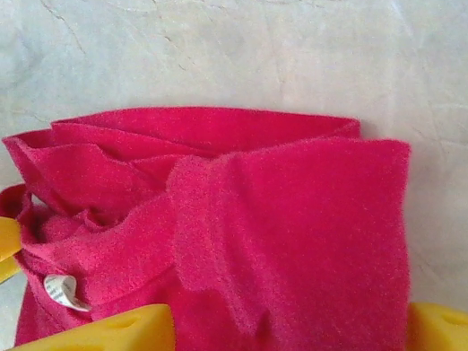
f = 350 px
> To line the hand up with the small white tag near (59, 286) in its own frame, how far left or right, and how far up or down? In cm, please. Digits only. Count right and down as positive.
-9, 2
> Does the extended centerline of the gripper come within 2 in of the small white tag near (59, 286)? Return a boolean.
false
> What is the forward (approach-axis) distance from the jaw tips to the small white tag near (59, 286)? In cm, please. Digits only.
4
